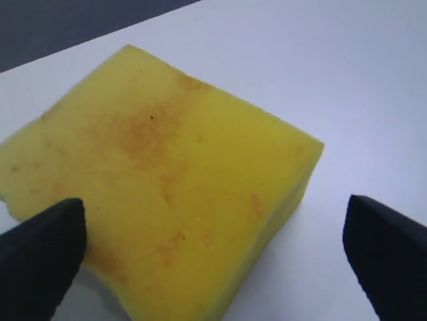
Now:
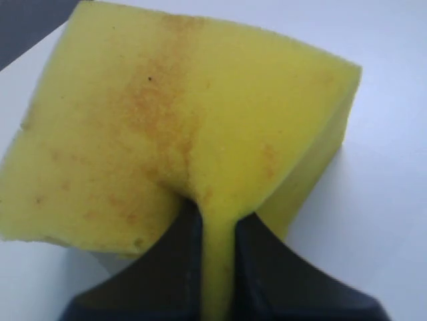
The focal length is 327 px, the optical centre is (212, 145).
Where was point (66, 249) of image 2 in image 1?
hidden
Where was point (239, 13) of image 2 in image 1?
[257, 79]
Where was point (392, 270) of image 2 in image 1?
out of view
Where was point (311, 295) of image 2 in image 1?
on the gripper
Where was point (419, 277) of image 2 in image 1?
out of view
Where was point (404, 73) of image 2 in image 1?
[386, 173]
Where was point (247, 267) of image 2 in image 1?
on the gripper
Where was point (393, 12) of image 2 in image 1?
[387, 117]
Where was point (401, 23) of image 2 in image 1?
[391, 129]
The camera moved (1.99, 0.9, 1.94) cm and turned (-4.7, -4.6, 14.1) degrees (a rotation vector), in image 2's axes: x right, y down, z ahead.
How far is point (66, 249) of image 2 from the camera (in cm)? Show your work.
Same point in image 1: hidden, so can't triangulate
Depth ≈ 17.4 cm
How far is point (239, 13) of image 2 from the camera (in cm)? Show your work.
Same point in image 1: (257, 79)
Lens distortion: small
With the camera's turn undone = (257, 79) rotated by (4.7, 4.6, -14.1) degrees = (264, 37)
Disparity in x = 264 - 239 = 25 px
Pixels from centre = 264 - 212 = 52 px
Depth = (focal length · move right - pixels from centre · move ahead) / disparity = (327 · 1.99 - 52 · 1.94) / 25 = (650.73 - 100.88) / 25 = 549.85 / 25 = 22.0 cm
